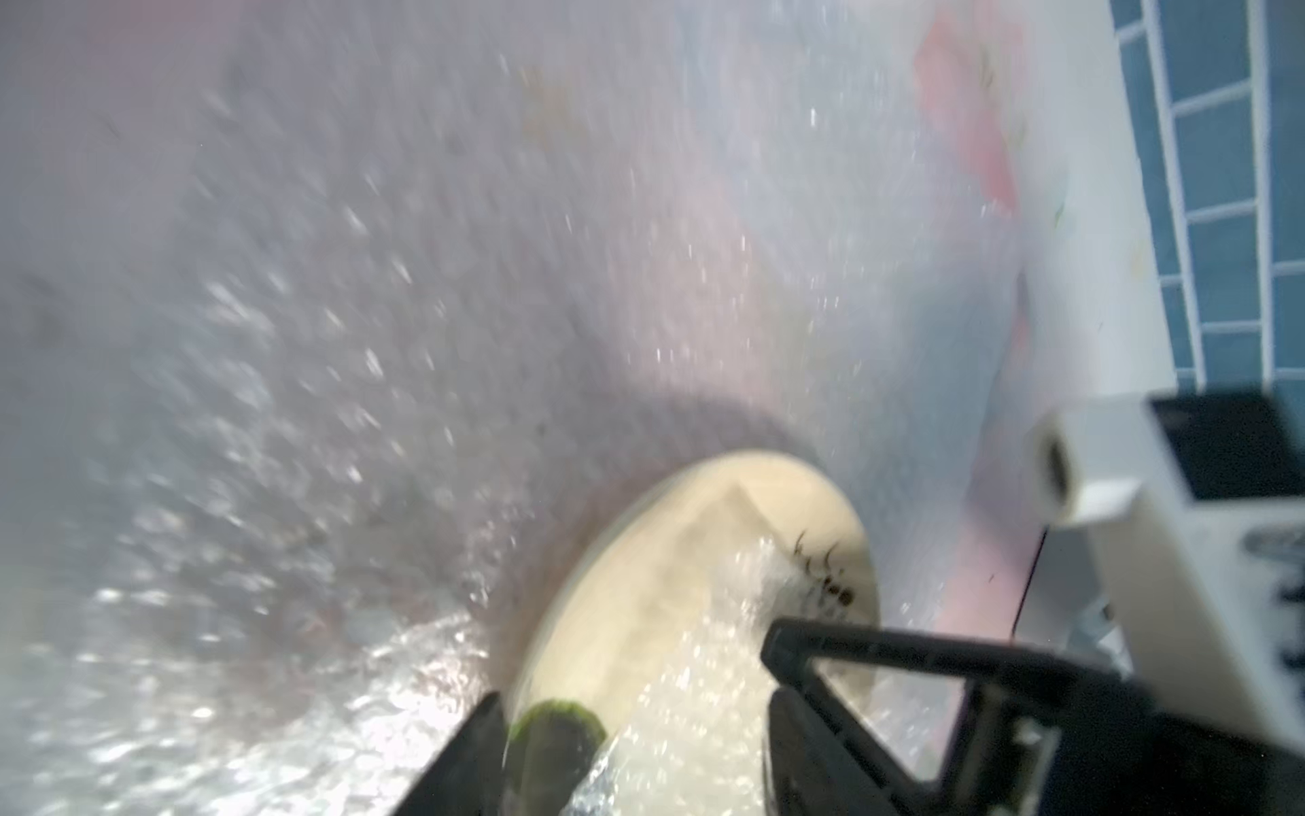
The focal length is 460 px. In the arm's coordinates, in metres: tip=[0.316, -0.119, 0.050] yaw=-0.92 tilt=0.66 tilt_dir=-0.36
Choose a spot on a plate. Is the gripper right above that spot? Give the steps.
Plate: at (677, 565)
Going straight down, the gripper lands at: (589, 626)
Gap right in the picture ≈ 0.025 m
Gap up in the picture ≈ 0.010 m
Picture right, in the arm's axes = (cos(yaw), sin(yaw)) = (cos(-0.92), sin(-0.92)) = (0.606, -0.796)
Picture up, in the arm's axes = (-sin(yaw), cos(yaw)) = (0.796, 0.606)
Move = gap right × picture right + gap up × picture up = 0.025 × (0.606, -0.796) + 0.010 × (0.796, 0.606) = (0.023, -0.014) m
Goal = tip + move = (0.316, -0.119) + (0.023, -0.014) = (0.339, -0.133) m
Distance to move = √(0.023² + (-0.014)²) = 0.027 m
Lined up (within 0.02 m)? 0.027 ≥ 0.02, so no
